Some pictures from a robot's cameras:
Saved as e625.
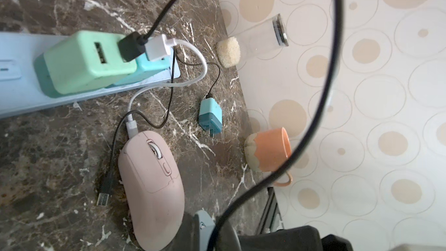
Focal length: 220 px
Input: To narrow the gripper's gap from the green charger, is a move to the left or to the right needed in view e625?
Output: left
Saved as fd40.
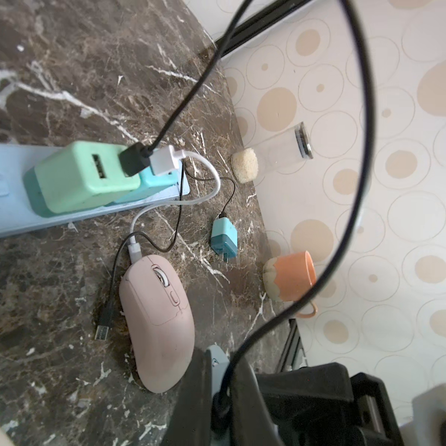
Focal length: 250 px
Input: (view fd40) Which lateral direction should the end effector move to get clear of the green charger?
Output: right
